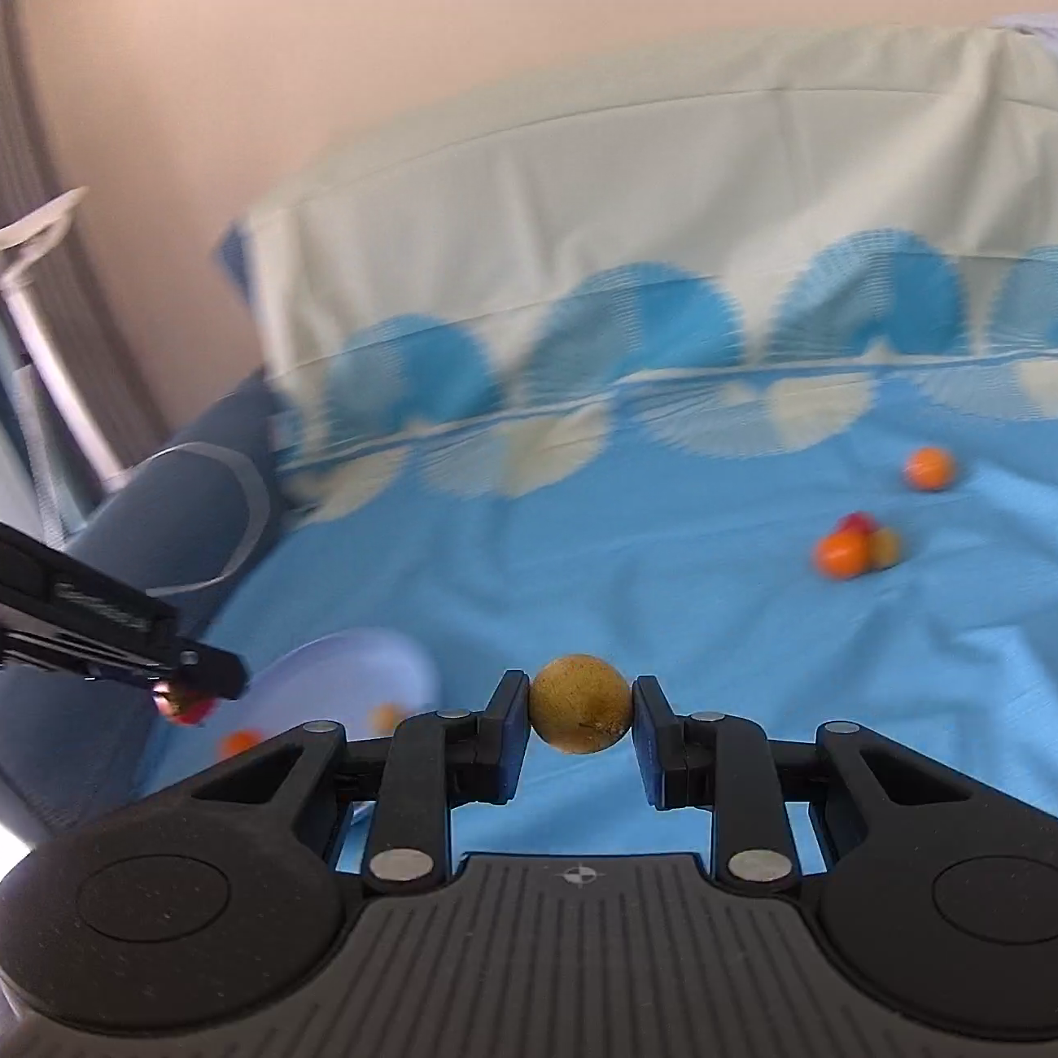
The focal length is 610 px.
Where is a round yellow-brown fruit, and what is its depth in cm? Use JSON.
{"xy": [581, 702], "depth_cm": 12.5}
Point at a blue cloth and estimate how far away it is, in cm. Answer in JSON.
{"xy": [996, 692], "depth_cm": 30.2}
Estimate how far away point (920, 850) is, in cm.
5.5
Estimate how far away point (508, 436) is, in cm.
71.6
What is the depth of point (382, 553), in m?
0.61
